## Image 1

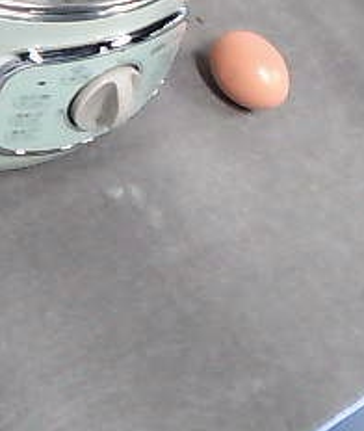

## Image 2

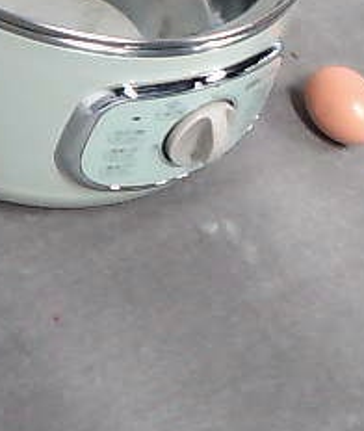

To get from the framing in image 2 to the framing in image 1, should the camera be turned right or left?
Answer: right
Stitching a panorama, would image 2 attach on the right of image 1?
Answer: no
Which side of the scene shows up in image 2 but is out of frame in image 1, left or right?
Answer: left
